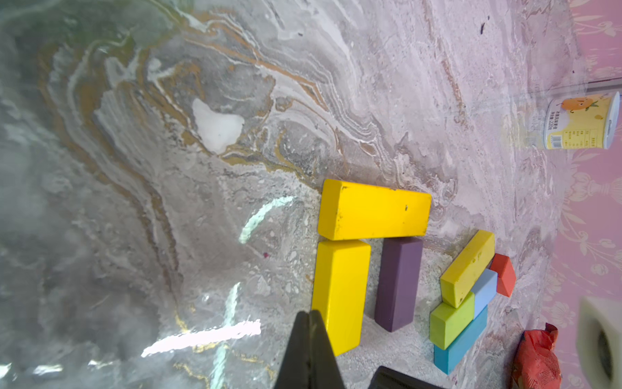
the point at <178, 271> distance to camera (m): 0.095
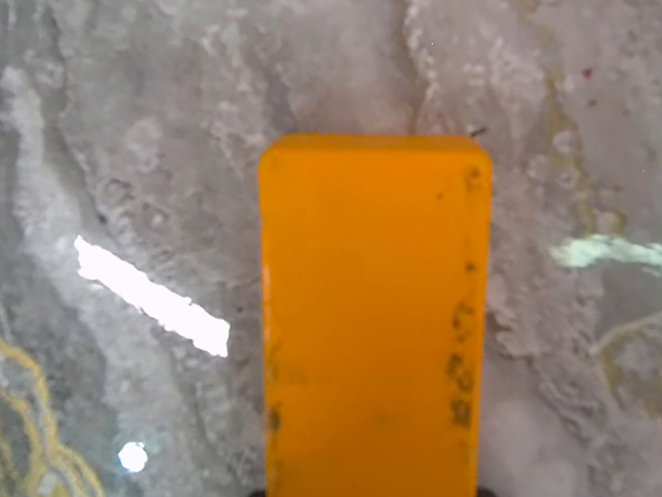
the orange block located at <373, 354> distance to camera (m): 0.078
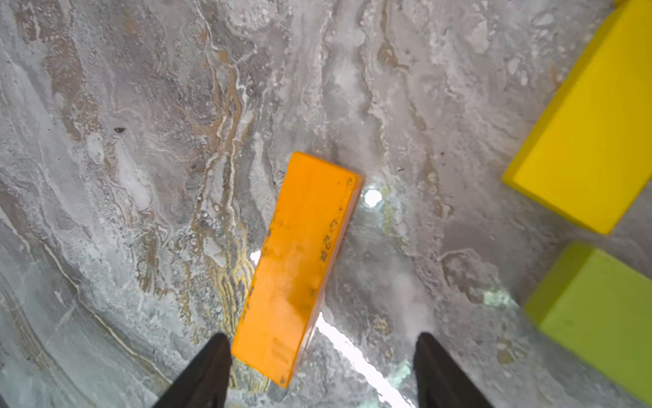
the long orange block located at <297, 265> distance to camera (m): 0.122
